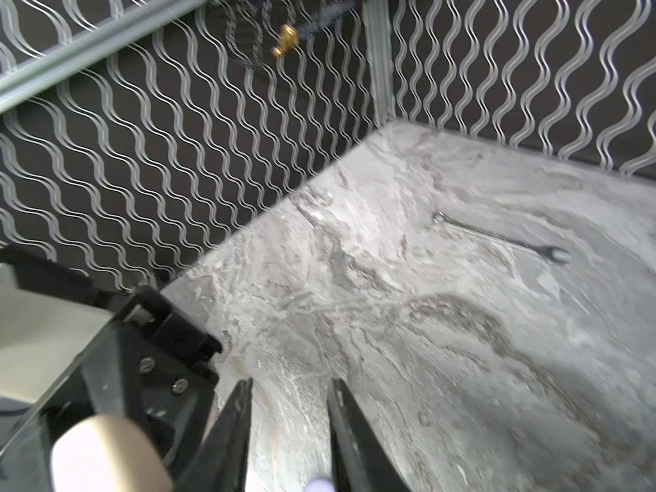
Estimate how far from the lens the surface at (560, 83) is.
19.9 in
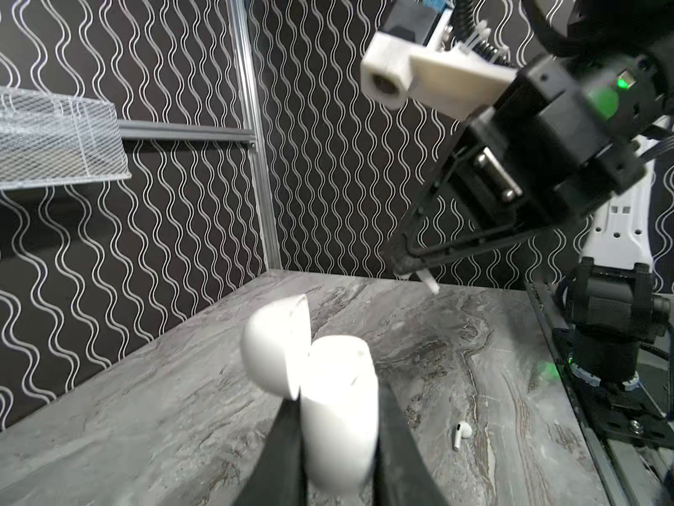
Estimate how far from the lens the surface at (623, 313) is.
12.2 in
